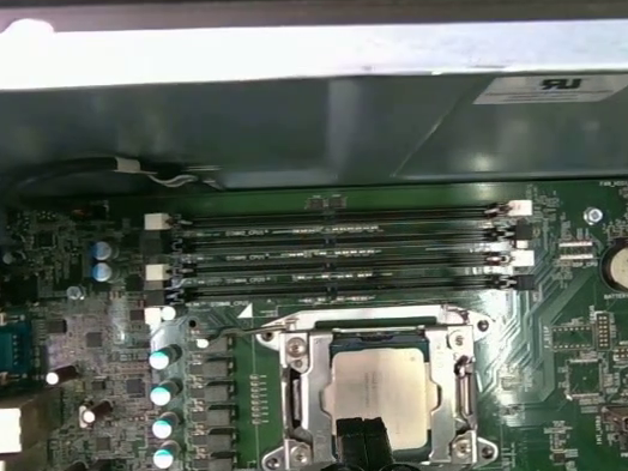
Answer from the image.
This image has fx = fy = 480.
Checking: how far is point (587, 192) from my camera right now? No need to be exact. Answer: 21 cm.
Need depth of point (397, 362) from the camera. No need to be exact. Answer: 20 cm.
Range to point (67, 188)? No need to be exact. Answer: 19 cm.
